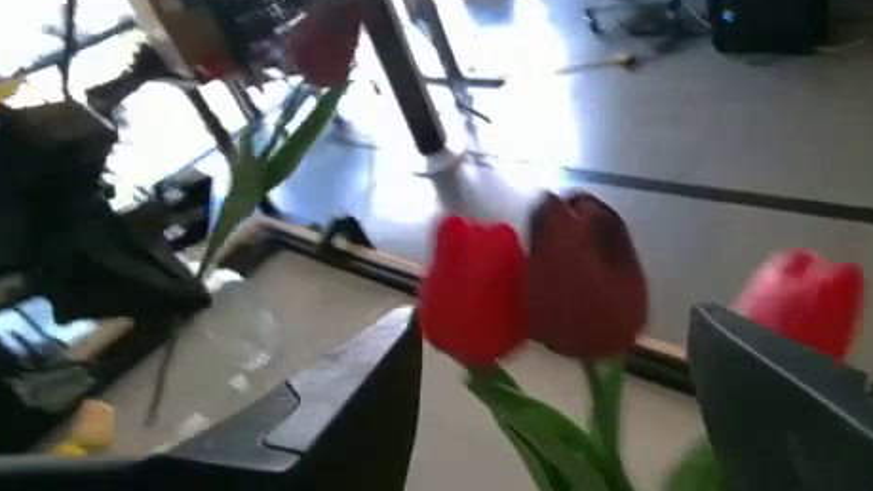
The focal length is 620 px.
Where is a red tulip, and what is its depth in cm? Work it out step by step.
Pixel: (470, 309)
Edge pixels: (472, 223), (472, 366)
Size in the image = 366 - 223 = 143 px
True size ≈ 3.6 cm
Depth = focal length × true size / size in the image = 620 × 3.6 / 143 = 15.6 cm
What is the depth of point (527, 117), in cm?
300.0
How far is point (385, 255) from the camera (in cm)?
78.5
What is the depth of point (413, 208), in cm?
263.0
